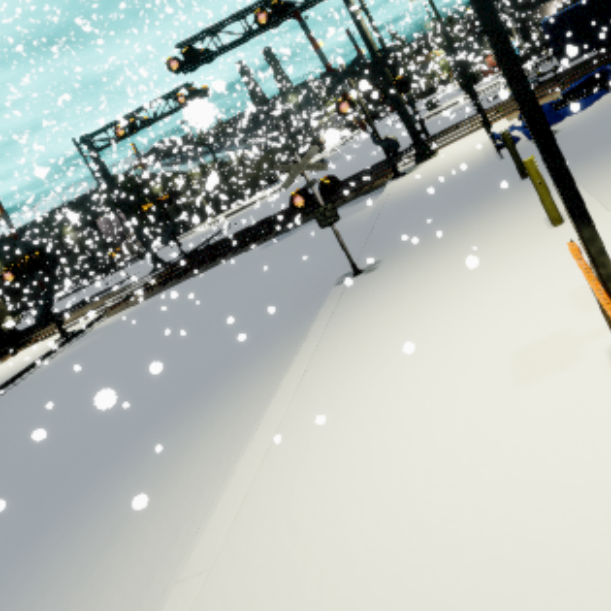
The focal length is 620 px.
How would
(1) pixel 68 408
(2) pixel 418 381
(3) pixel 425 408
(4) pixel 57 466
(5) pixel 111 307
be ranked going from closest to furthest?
(3) pixel 425 408
(2) pixel 418 381
(4) pixel 57 466
(1) pixel 68 408
(5) pixel 111 307

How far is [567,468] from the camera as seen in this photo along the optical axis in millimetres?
4559

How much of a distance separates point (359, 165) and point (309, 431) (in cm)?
3618

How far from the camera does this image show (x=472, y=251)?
10441mm

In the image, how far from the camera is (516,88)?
5113 mm

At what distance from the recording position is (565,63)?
1274 centimetres

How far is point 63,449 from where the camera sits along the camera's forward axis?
13913 millimetres

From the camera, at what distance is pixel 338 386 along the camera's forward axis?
8340mm

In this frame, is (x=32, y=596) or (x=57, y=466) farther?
(x=57, y=466)

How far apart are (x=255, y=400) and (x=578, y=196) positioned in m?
6.47

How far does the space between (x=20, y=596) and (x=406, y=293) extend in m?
6.17

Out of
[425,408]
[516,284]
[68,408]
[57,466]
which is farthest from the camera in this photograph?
[68,408]

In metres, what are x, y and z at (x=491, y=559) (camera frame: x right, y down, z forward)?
(1.26, 1.63, 4.30)

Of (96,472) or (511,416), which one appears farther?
(96,472)

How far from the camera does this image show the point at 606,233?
793 centimetres

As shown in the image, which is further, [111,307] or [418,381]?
[111,307]

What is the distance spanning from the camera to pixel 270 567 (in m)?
5.71

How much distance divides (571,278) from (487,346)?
1.47 metres

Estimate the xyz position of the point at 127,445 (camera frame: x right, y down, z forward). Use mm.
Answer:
(-2873, 2214, 11912)

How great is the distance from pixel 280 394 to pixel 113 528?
8.26 feet

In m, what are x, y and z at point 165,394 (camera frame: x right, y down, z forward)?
(-2.61, 1.62, 13.58)

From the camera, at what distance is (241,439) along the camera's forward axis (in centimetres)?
932

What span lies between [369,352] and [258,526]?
307cm
